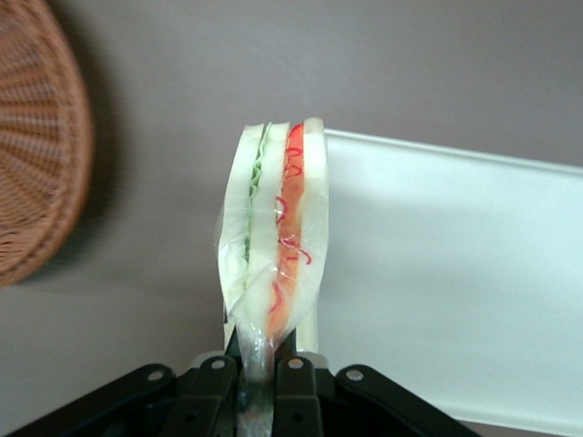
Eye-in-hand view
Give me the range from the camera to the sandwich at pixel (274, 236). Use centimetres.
About 15.8 centimeters

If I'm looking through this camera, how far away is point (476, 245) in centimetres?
About 32.1 centimeters

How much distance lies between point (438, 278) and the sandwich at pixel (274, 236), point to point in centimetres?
About 23.0 centimeters

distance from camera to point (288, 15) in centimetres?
About 28.0 centimeters

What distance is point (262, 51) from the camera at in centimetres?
About 28.8 centimeters

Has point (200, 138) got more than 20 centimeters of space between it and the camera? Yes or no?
Yes

